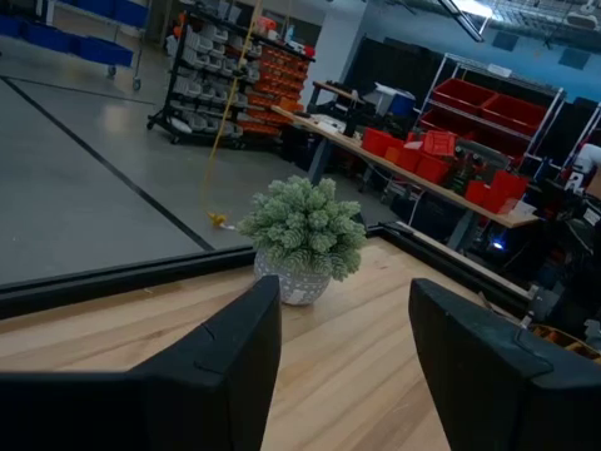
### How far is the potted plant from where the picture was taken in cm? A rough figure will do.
roughly 43 cm

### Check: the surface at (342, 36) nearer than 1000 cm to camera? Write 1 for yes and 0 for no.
1

